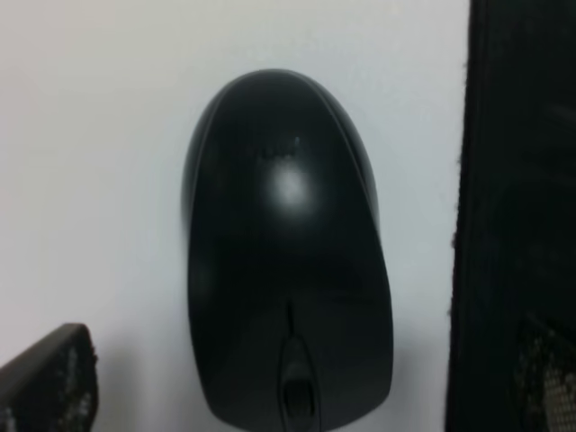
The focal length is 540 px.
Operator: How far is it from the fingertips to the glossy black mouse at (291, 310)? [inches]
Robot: 0.9in
